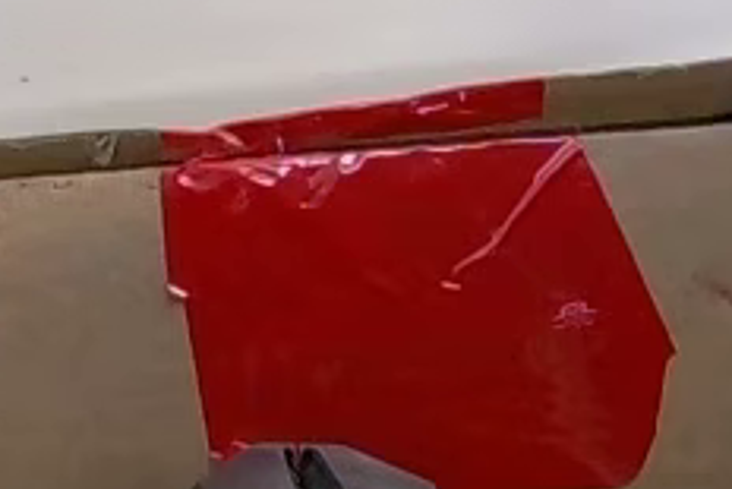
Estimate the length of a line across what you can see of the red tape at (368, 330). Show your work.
Physical size ≈ 4.3 cm
Endpoints: (189, 342), (658, 312)
Size in the image = √((658 - 189)² + (342 - 312)²) = 470 px
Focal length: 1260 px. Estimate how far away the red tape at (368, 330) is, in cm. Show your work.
Distance from the camera = focal length × physical size / size in the image = 1260 × 4.3 / 470 = 11.5 cm
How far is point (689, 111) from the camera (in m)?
0.141
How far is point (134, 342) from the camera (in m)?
0.114
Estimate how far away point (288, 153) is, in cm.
12.8
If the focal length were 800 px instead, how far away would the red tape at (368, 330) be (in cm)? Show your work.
Distance from the camera = focal length × physical size / size in the image = 800 × 4.3 / 470 = 7.3 cm
